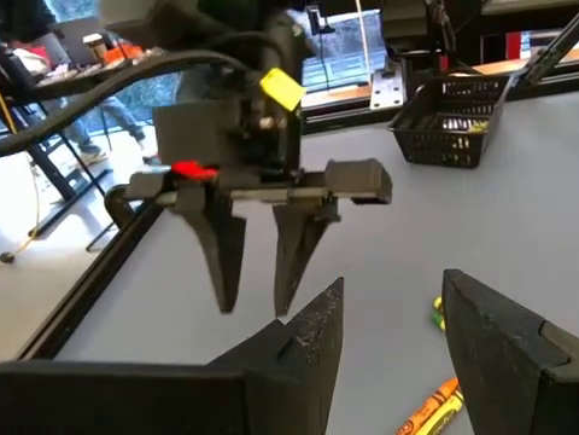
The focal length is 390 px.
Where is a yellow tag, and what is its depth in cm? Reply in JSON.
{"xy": [279, 85], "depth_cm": 24.2}
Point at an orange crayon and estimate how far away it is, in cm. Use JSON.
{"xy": [432, 409], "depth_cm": 23.5}
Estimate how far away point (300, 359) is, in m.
0.06
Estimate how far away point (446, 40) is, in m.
0.51
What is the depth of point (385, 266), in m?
0.35
